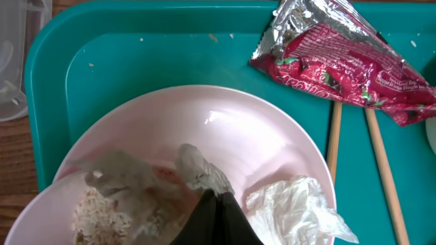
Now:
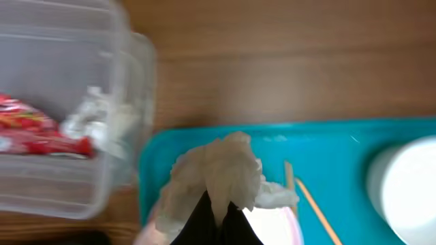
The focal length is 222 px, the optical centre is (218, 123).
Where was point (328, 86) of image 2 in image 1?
out of view
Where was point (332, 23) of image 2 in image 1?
out of view
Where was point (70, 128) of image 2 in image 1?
out of view
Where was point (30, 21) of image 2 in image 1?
out of view
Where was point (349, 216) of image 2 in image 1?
[397, 168]
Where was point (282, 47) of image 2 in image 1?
out of view
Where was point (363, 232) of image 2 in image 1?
[413, 191]
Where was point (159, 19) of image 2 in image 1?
out of view
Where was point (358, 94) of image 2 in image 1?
out of view
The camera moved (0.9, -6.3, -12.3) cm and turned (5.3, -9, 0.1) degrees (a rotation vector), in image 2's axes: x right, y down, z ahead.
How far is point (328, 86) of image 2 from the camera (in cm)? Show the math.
Same point in image 1: out of view, so can't triangulate
Estimated depth ≈ 27.3 cm
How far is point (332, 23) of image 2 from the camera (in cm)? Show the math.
Same point in image 1: out of view, so can't triangulate
Estimated depth ≈ 27.2 cm
